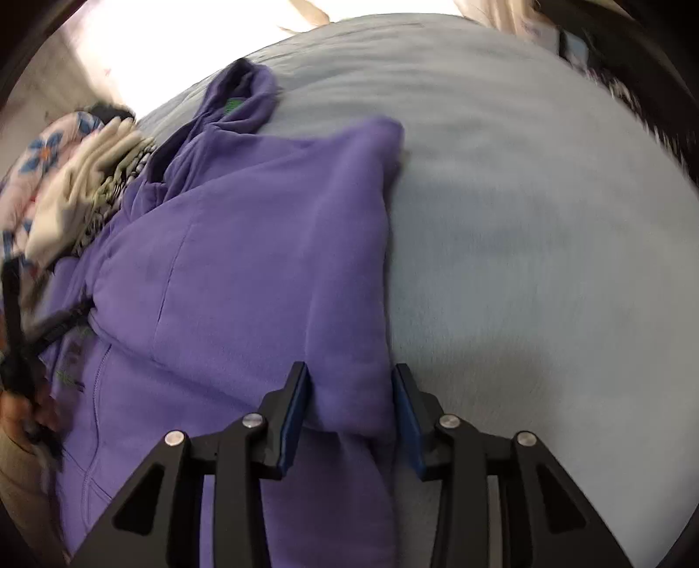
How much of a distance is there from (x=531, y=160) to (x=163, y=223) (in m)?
0.32

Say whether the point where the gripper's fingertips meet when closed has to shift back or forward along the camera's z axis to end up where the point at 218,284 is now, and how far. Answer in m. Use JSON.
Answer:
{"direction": "forward", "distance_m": 0.023}

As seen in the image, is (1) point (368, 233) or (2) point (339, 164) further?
(2) point (339, 164)

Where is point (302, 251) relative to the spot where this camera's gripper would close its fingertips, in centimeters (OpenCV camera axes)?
(-2.7, -6.3, 1.1)

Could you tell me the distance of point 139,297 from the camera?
0.553 ft

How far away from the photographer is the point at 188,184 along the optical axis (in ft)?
0.71

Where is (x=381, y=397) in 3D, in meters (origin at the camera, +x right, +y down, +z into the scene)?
(0.012, 0.037, 0.098)

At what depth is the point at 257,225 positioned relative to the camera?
0.541 ft

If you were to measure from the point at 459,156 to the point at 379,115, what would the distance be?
0.10 metres

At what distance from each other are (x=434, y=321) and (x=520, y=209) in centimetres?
9.1

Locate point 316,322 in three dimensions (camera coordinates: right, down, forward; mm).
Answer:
(-14, 9, 112)

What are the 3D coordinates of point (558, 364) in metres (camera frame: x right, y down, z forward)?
(0.095, 0.029, 0.092)

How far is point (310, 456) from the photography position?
0.10m

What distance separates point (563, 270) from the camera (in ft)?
0.35

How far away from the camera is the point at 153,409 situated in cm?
12.6

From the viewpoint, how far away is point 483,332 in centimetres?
10.9

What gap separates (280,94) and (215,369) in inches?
15.01

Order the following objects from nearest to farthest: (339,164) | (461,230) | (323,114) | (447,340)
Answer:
(447,340) → (461,230) → (339,164) → (323,114)

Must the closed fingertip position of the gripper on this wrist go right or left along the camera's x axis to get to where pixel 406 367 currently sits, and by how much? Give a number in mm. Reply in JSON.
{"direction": "right", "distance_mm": 22}

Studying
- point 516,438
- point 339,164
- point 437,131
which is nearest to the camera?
point 516,438

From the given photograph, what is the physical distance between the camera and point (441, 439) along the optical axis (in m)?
0.07

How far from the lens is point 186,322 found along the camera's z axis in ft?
0.48

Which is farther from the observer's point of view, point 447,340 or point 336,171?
point 336,171

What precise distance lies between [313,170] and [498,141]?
0.15 meters

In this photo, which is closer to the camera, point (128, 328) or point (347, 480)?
point (347, 480)

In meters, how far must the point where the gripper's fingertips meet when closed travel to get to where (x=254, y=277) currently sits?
0.08

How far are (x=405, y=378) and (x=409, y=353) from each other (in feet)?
0.06
